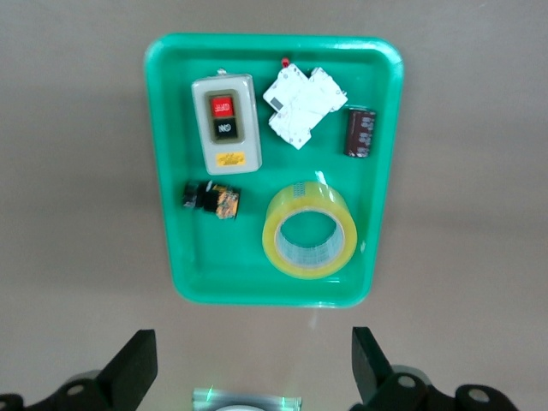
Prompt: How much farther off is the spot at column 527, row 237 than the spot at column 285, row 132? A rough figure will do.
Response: Roughly 0.08 m

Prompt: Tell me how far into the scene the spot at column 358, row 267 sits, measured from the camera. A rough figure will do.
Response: Roughly 0.44 m

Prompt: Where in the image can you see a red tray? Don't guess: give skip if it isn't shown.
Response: skip

